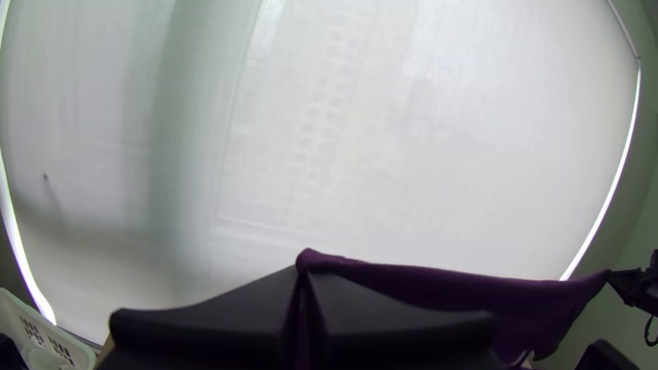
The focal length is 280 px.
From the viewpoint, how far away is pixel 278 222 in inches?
19.21

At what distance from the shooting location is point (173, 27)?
320 mm

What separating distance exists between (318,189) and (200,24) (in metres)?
0.333

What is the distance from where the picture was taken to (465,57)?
40.9 cm

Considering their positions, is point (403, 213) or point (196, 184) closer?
point (196, 184)

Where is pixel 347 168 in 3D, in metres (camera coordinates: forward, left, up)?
(0.466, -0.031, 0.028)

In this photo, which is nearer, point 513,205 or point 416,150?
point 416,150

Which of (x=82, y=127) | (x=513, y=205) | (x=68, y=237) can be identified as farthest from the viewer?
(x=513, y=205)

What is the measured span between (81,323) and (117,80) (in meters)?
0.758

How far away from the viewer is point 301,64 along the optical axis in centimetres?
38.5

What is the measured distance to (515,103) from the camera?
45.6cm

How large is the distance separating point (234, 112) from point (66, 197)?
41.3 centimetres

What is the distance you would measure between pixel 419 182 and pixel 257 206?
11.65 inches

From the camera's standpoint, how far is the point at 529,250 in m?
0.653

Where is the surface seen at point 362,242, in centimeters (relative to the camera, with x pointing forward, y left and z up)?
(53.4, -6.6, -11.3)

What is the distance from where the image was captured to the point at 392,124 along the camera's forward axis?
0.444 meters

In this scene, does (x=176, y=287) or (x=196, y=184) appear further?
(x=176, y=287)

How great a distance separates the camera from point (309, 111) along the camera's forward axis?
0.417 m

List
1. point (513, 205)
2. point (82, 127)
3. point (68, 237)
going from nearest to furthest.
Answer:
point (82, 127)
point (68, 237)
point (513, 205)

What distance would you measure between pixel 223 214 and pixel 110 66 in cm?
33.6

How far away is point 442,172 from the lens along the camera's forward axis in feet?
1.626

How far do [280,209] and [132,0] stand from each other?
0.451m

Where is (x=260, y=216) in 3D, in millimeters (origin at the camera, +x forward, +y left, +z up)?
(478, 121, -55)
